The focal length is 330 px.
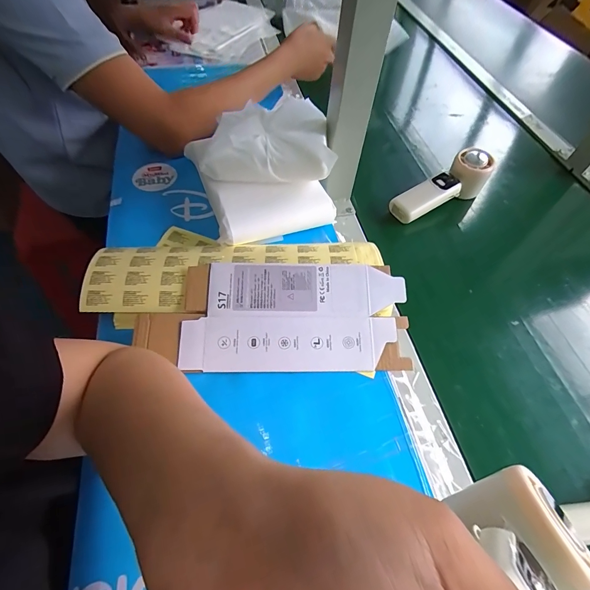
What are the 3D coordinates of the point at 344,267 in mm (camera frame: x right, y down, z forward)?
(56, -31, 374)

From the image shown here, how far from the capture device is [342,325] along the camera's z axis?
13.83 inches

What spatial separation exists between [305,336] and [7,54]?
56.1 centimetres

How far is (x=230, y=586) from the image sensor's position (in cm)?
8.8

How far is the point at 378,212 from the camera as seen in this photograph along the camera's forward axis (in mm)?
544

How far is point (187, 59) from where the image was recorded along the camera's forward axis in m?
0.776

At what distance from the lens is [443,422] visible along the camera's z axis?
1.077 feet

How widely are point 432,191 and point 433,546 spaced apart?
0.481 meters

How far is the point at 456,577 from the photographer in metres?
0.086

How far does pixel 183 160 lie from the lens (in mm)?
510

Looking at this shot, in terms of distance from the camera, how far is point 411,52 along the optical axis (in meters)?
0.697

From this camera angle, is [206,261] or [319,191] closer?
[206,261]

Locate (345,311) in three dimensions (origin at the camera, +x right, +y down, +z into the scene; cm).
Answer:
(5.4, 1.8, 35.7)

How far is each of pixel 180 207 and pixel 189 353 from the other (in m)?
0.225

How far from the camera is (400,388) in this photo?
338mm

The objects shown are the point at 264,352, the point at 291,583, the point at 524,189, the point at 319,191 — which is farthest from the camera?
the point at 524,189

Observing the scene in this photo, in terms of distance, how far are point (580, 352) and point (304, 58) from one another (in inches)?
24.15

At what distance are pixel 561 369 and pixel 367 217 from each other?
1.033 feet

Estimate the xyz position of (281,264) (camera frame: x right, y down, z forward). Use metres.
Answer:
(-0.015, -0.035, 0.373)

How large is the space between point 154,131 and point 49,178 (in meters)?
0.226

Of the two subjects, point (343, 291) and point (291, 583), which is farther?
point (343, 291)

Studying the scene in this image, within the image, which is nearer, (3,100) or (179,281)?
(179,281)

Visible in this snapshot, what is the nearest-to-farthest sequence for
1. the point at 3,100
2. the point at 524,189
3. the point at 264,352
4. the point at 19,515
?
the point at 19,515 < the point at 264,352 < the point at 3,100 < the point at 524,189
